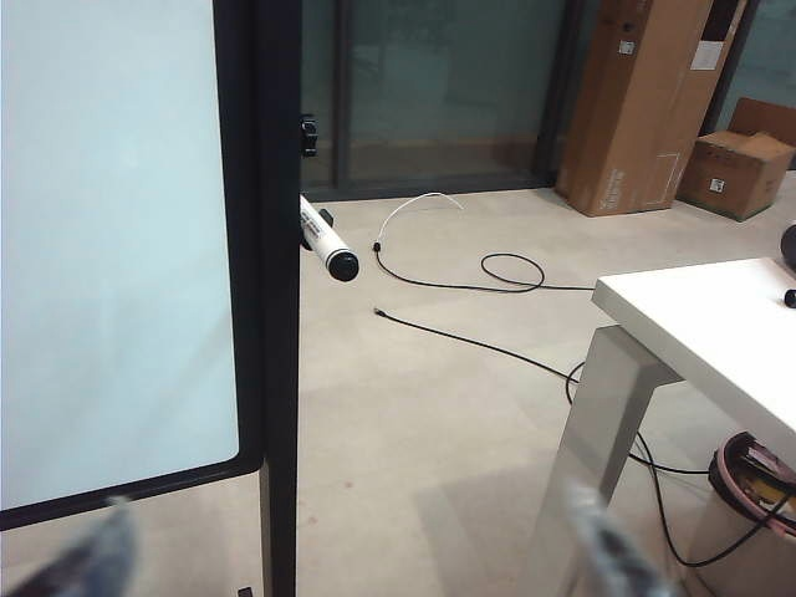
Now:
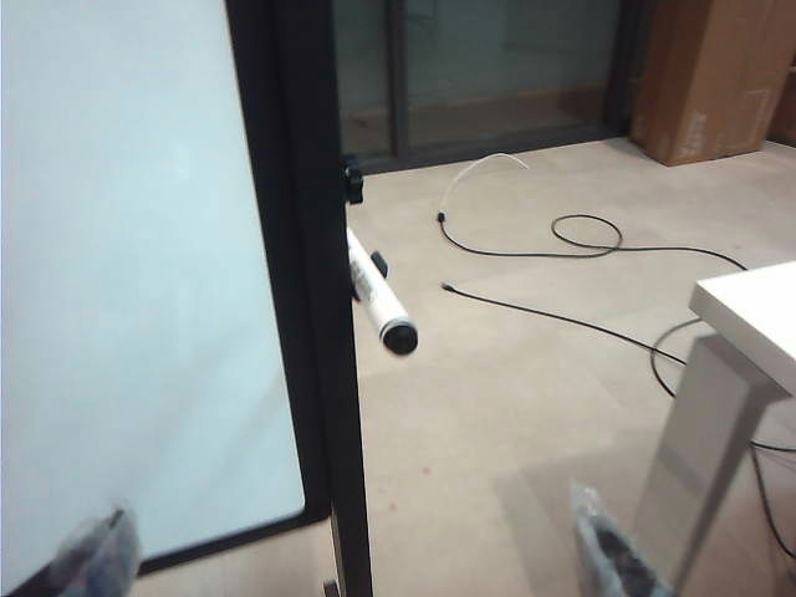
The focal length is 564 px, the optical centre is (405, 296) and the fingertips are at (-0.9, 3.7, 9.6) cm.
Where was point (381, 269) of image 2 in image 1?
[328, 220]
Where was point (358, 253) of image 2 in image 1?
[308, 207]
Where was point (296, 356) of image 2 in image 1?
[244, 286]
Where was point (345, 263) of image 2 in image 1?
[297, 204]
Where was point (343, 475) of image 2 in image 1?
[277, 421]
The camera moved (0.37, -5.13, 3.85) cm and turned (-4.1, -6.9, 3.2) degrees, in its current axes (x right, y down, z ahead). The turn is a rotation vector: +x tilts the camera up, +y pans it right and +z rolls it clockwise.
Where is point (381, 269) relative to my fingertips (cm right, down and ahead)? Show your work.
Same point in image 1: (328, 220)
Lens distortion: small
Corrected for the turn = (328, 220) rotated by (4.1, 6.9, -3.2) degrees = (391, 182)
Disparity in y = 182 - 269 = -87 px
Pixels from centre = 182 - 296 = -114 px
Depth = (focal length × move down - pixels from centre × move ahead) / disparity = (564 × (-5.13) - (-114) × 3.85) / (-87) = (-2893.32 - (-438.9)) / (-87) = -2454.42 / (-87) = 28.2 cm
Right of the camera = (x - centre x) × depth / focal length = (381 - 405) × 28.2 / 564 = -1.2 cm
Down from the camera = (y - centre y) × depth / focal length = (269 - 296) × 28.2 / 564 = -1.3 cm
Offset = (right, down, depth) - fingertips = (-1.2, -1.3, 28.2) - (-0.9, 3.7, 9.6) = (-0.3, -5.0, 18.6) cm
Between the fingers? no
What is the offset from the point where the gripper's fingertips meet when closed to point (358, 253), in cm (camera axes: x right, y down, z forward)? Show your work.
Same point in image 1: (308, 207)
Lens distortion: small
Corrected for the turn = (308, 207) rotated by (4.1, 6.9, -3.2) degrees = (370, 170)
Disparity in y = 170 - 253 = -83 px
Pixels from centre = 170 - 296 = -126 px
Depth = (focal length × move down - pixels from centre × move ahead) / disparity = (564 × (-5.13) - (-126) × 3.85) / (-83) = (-2893.32 - (-485.1)) / (-83) = -2408.22 / (-83) = 29.0 cm
Right of the camera = (x - centre x) × depth / focal length = (358 - 405) × 29.0 / 564 = -2.4 cm
Down from the camera = (y - centre y) × depth / focal length = (253 - 296) × 29.0 / 564 = -2.2 cm
Offset = (right, down, depth) - fingertips = (-2.4, -2.2, 29.0) - (-0.9, 3.7, 9.6) = (-1.5, -5.9, 19.4) cm
Between the fingers? no
